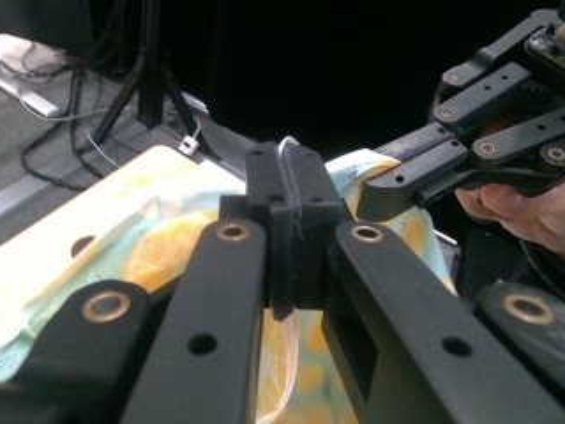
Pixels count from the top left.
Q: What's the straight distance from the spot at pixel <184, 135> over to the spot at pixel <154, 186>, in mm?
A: 1217 mm
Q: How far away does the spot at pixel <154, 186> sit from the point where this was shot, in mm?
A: 610 mm
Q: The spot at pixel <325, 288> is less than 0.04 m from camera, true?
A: nope
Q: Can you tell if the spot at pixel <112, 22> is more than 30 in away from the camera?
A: yep
